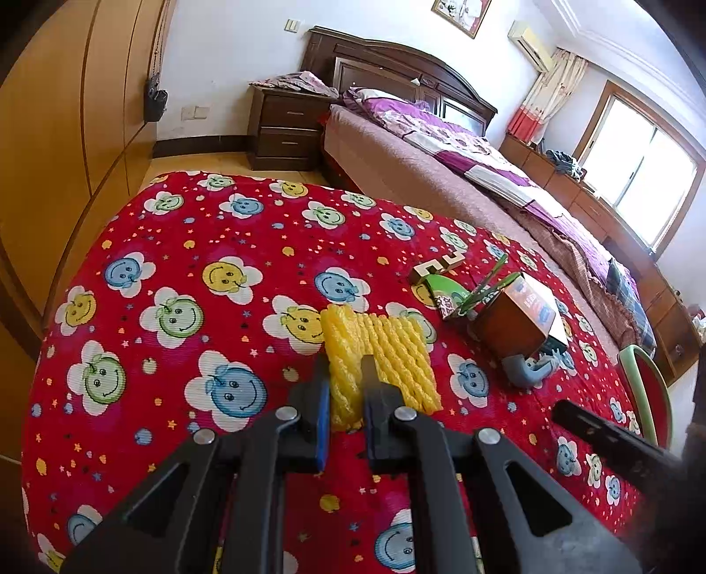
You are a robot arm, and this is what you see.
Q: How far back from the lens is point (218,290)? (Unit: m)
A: Somewhere near 0.15 m.
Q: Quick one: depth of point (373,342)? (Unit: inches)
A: Around 5 in.
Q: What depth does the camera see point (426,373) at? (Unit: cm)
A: Close to 12 cm.
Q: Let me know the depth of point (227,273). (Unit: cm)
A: The depth is 16 cm.
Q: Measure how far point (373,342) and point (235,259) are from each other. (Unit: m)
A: Straight line: 0.11 m.
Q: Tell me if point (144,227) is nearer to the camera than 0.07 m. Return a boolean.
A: false
